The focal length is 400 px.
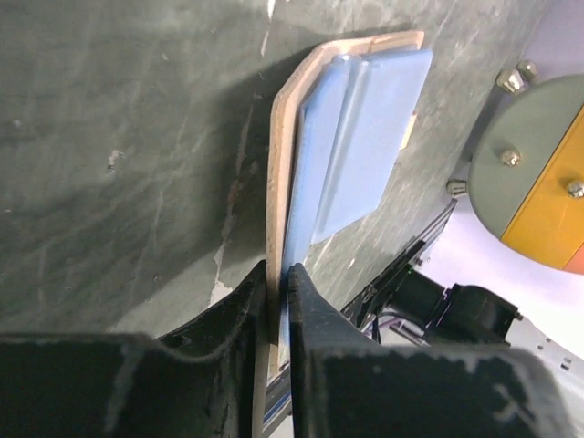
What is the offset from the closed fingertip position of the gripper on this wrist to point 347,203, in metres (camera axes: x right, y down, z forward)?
(0.033, -0.026, 0.059)

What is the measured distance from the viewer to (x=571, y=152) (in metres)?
0.43

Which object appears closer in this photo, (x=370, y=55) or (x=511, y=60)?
(x=370, y=55)

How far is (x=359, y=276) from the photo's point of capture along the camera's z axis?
0.38 metres

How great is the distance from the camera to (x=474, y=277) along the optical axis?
2.519 feet

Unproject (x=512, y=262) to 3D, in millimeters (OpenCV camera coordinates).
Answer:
(407, 80, 717)

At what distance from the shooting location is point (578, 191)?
17.15 inches

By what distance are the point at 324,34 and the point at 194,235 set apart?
86mm

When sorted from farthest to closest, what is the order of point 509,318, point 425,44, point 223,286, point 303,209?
point 509,318
point 425,44
point 223,286
point 303,209

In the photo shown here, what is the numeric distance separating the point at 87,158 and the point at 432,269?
811 mm

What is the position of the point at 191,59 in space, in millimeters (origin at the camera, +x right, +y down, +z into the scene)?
(-26, -41, 101)

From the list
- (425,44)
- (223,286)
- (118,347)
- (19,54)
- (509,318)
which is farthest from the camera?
(509,318)

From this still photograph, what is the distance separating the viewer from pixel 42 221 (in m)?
0.09

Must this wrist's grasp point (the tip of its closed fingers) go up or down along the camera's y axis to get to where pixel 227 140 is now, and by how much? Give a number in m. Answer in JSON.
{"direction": "up", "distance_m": 0.044}

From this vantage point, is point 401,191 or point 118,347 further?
point 401,191

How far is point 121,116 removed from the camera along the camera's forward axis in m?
0.09

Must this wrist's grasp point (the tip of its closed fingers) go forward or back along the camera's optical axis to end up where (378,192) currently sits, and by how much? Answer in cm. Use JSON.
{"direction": "forward", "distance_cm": 8.7}

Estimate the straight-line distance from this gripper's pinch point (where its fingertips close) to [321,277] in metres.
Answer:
0.14

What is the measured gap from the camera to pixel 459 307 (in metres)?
0.48

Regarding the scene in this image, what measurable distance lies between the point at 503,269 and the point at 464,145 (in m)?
0.34

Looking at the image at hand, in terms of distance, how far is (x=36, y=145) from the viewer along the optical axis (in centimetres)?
8.1

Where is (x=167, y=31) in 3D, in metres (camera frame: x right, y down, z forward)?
(-0.029, -0.044, 0.092)

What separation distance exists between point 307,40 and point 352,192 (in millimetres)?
89

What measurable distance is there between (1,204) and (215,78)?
6.1 centimetres

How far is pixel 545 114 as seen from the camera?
1.426 ft

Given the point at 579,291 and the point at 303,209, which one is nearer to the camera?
the point at 303,209
